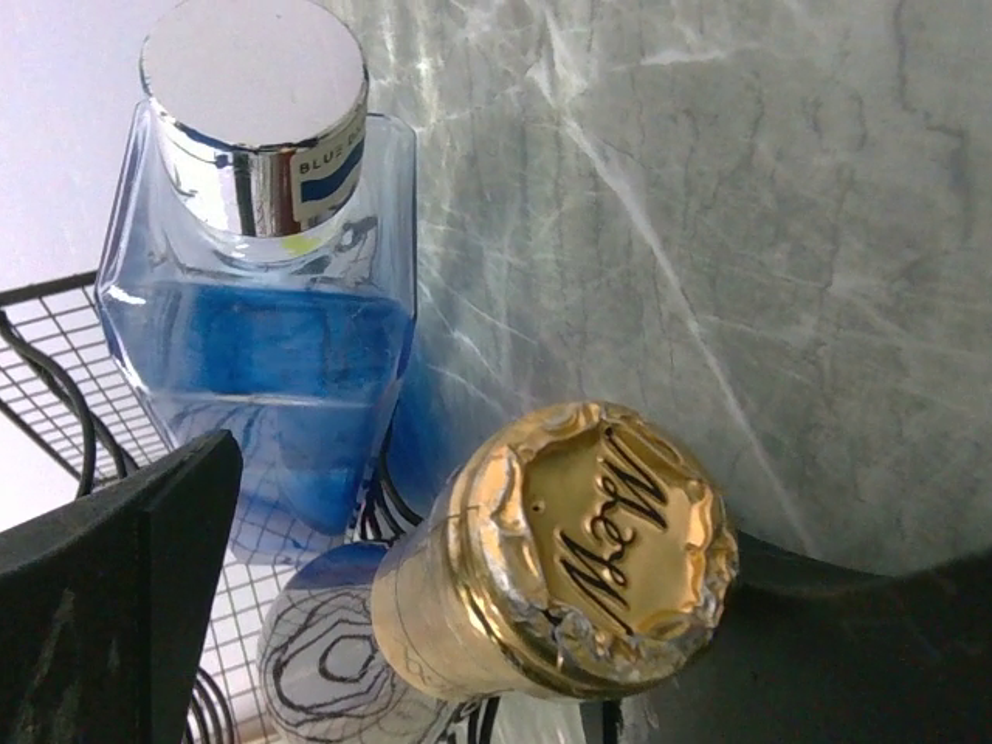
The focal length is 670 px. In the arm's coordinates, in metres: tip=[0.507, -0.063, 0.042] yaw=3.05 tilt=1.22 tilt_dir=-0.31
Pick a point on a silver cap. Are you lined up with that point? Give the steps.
Silver cap: pixel (250, 65)
Where the gripper would land if lowered straight down: (534, 414)
Offset right in the image ≈ -0.008 m
Offset up in the image ≈ 0.081 m
Image right, in the arm's axes = (cos(yaw), sin(yaw)) = (cos(3.05), sin(3.05)) = (-0.996, 0.091)
Image up, in the arm's axes = (-sin(yaw), cos(yaw)) = (-0.091, -0.996)
Move = offset right × image right + offset up × image up = -0.008 × (-0.996, 0.091) + 0.081 × (-0.091, -0.996) = (0.001, -0.081) m
New position = tip + move = (0.507, -0.063) + (0.001, -0.081) = (0.508, -0.144) m
Distance to move = √(0.001² + (-0.081)²) = 0.081 m
Lined up (within 0.02 m)? 0.081 ≥ 0.02, so no
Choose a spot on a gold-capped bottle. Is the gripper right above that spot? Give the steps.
Gold-capped bottle: pixel (551, 588)
Where the gripper would land if lowered straight down: (534, 414)
Offset right in the image ≈ 0.071 m
Offset up in the image ≈ 0.053 m (measured in the arm's xy plane; from this camera angle, the point appears below the landing spot)
Image right, in the arm's axes = (cos(yaw), sin(yaw)) = (cos(3.05), sin(3.05)) = (-0.996, 0.091)
Image up, in the arm's axes = (-sin(yaw), cos(yaw)) = (-0.091, -0.996)
Move = offset right × image right + offset up × image up = 0.071 × (-0.996, 0.091) + 0.053 × (-0.091, -0.996) = (-0.076, -0.046) m
New position = tip + move = (0.507, -0.063) + (-0.076, -0.046) = (0.431, -0.109) m
Distance to move = √((-0.076)² + (-0.046)²) = 0.089 m
Lined up (within 0.02 m)? 0.089 ≥ 0.02, so no
